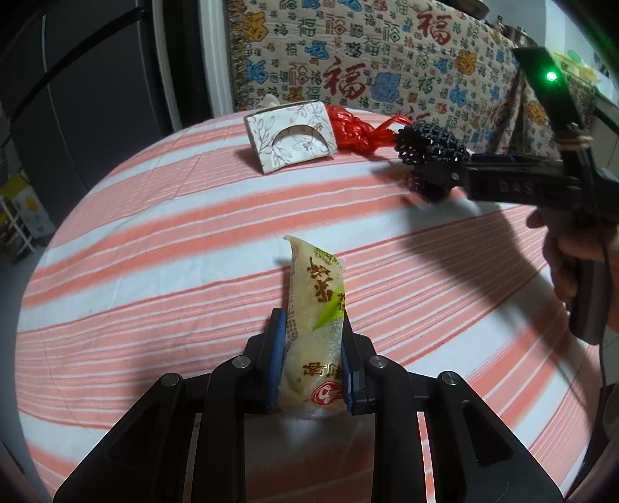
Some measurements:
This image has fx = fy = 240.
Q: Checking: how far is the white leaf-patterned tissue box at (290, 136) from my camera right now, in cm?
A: 21.9 centimeters
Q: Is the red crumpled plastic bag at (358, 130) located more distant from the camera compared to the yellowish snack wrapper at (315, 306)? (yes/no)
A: yes
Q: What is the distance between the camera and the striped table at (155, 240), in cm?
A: 16.4 centimeters
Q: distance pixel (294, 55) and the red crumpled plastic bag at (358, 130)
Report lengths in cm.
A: 44.0 centimeters
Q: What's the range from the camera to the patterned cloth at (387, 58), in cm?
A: 45.2 centimeters
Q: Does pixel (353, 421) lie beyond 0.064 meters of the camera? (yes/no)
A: yes
